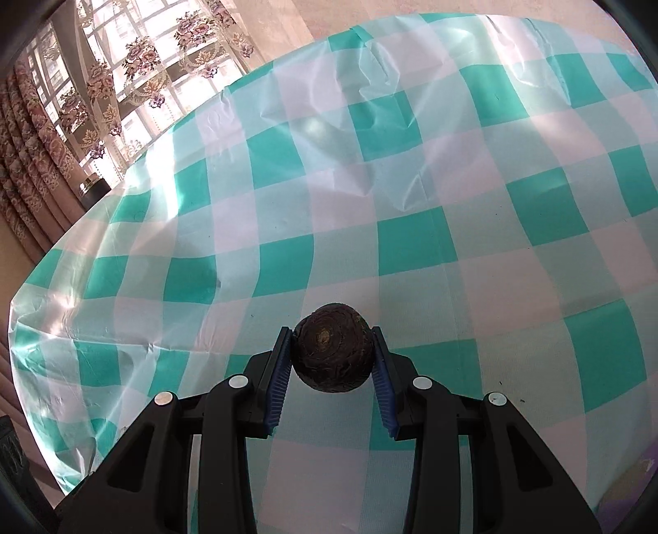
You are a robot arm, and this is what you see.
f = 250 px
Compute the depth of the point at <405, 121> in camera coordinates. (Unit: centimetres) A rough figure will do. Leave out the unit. 18
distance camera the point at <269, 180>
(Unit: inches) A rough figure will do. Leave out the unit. 9
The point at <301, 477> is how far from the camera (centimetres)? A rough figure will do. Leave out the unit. 10
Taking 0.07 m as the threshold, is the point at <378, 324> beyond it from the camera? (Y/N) Y
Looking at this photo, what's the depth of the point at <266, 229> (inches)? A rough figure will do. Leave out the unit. 9
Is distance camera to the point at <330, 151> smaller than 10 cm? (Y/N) N
